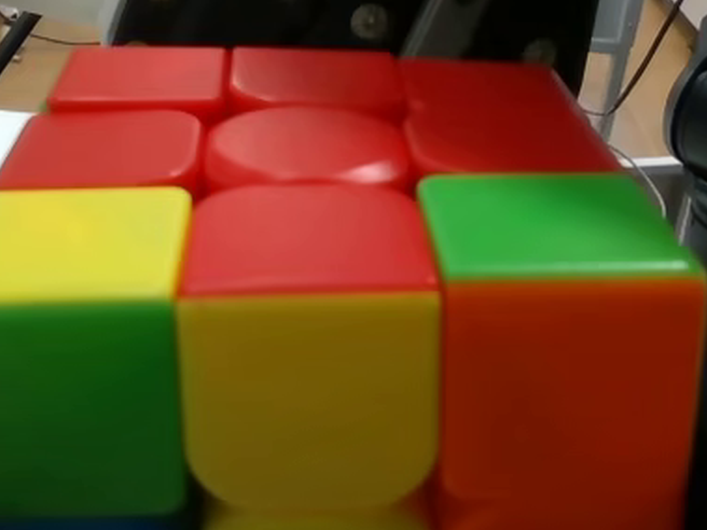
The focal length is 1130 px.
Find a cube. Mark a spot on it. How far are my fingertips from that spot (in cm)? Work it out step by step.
Where the fingertips would meet: pixel (311, 379), depth ≈ 12.0 cm
Cube: pixel (43, 312), depth ≈ 7.7 cm
Forward = object depth - fingertip depth = 7.7 - 12.0 = -4.3 cm
Right of the fingertips ≈ -1.9 cm
Down from the fingertips ≈ -1.5 cm
Total distance = sqrt(forward^2 + right^2 + down^2) = sqrt((-4.3)^2 + (-1.9)^2 + (-1.5)^2) = 4.9 cm
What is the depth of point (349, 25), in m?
0.14
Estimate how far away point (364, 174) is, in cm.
9.4
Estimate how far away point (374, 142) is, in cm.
10.0
